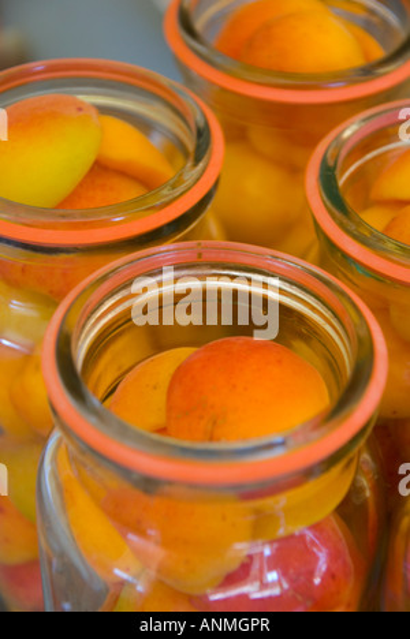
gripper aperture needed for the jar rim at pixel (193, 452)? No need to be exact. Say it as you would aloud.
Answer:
nine centimetres
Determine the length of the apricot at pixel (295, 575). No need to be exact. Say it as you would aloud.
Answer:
five centimetres
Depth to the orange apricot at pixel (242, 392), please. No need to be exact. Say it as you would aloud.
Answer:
thirty-six centimetres
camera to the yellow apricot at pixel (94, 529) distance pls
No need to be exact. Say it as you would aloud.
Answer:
thirty-seven centimetres
